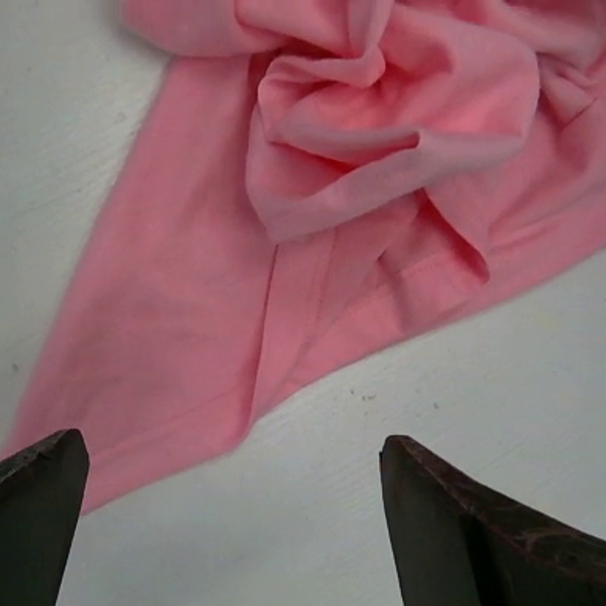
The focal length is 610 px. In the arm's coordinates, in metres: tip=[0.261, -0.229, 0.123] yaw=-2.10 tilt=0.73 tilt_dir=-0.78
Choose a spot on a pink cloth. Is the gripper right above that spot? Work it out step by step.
Pink cloth: at (359, 171)
Where the gripper would land: (186, 377)
Offset right in the picture ≈ 0.043 m
Offset up in the picture ≈ 0.071 m
Picture right, in the arm's axes = (cos(yaw), sin(yaw)) = (cos(-2.10), sin(-2.10)) = (-0.505, -0.863)
Picture up, in the arm's axes = (-sin(yaw), cos(yaw)) = (0.863, -0.505)
Move = offset right * picture right + offset up * picture up = 0.043 * (-0.505, -0.863) + 0.071 * (0.863, -0.505) = (0.040, -0.073) m
New position = tip + move = (0.261, -0.229) + (0.040, -0.073) = (0.301, -0.302) m
Length of the move = sqrt(0.040^2 + (-0.073)^2) = 0.083 m
Lined up (within 0.02 m)? 0.083 >= 0.02, so no
